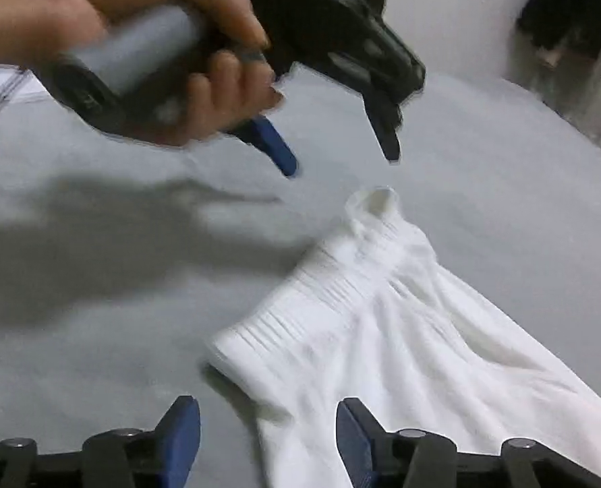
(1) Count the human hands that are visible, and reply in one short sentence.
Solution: There is one human hand visible.
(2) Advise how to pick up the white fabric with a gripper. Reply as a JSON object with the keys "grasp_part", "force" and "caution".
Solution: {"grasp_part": "the raised, bunched fold at the end of the fabric", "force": "gentle but firm enough that the cloth does not slip", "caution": "lift slowly, as the fabric is soft and may drag or unfold"}
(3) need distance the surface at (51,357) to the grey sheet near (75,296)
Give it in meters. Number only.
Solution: 0.040
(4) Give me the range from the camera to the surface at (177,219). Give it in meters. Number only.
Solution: 0.293
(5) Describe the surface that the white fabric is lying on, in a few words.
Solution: A smooth, plain grey surface.
